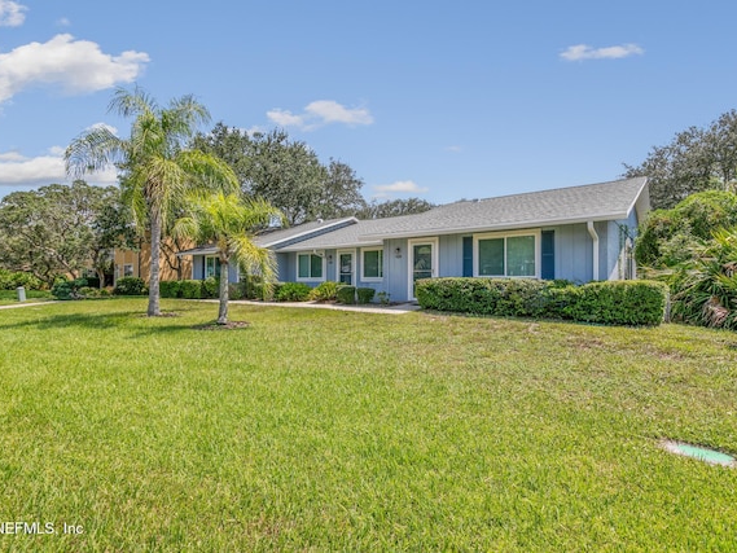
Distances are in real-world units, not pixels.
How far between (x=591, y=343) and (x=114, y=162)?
14.3m

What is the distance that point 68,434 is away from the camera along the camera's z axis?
378 centimetres

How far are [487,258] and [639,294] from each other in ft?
15.4

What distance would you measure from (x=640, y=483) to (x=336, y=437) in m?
2.29

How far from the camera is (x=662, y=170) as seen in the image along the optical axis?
3127 cm

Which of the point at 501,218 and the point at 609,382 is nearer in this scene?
the point at 609,382

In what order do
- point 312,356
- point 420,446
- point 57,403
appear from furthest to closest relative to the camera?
point 312,356
point 57,403
point 420,446

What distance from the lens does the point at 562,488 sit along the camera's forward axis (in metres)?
2.93

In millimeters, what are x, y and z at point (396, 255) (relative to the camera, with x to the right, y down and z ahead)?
(1088, -801, 16460)

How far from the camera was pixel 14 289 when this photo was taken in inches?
1188

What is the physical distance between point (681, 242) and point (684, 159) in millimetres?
21333

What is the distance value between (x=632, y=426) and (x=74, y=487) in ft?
15.3

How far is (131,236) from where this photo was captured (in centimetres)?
2725

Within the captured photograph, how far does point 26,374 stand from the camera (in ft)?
19.4

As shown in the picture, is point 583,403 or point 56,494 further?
point 583,403

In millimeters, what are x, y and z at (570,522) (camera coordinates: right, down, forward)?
(1186, 1446, 2548)

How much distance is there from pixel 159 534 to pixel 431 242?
13.6m

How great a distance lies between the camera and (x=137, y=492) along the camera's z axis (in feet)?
9.27

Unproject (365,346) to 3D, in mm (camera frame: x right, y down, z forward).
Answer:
(-53, 1336, 8174)

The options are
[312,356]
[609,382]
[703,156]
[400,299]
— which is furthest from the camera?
[703,156]

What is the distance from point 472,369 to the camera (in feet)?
20.8

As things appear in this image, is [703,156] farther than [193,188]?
Yes

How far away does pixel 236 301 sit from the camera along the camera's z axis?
20231mm
